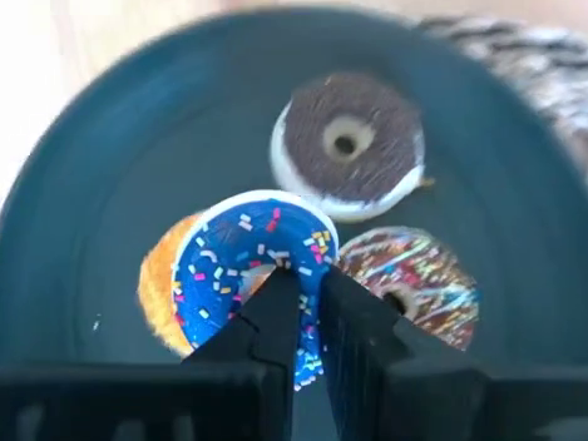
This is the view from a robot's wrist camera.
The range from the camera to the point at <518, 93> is 12.4 centimeters.
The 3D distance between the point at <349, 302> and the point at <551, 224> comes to 8.2 centimeters.
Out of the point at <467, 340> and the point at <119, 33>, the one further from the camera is the point at <119, 33>.
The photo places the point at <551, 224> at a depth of 12.7 centimeters.
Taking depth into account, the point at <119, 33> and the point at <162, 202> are 8.3 centimeters apart.
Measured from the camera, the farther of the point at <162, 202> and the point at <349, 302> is the point at <162, 202>.
